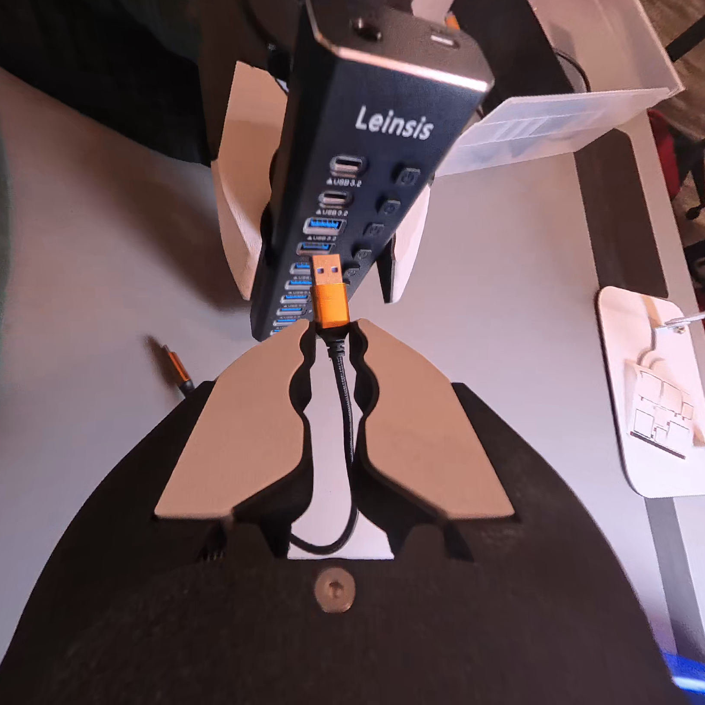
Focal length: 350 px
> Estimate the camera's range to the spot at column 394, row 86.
Around 86 millimeters.
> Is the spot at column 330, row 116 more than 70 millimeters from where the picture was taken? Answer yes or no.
Yes
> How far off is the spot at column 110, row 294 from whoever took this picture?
The spot at column 110, row 294 sits about 207 millimeters away.
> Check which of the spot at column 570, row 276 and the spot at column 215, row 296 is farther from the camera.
The spot at column 570, row 276 is farther.
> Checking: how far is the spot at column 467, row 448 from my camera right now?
Looks like 77 millimeters.
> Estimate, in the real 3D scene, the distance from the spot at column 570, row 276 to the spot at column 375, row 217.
Estimated: 356 millimeters.
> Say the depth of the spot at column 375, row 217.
Looks like 128 millimeters.
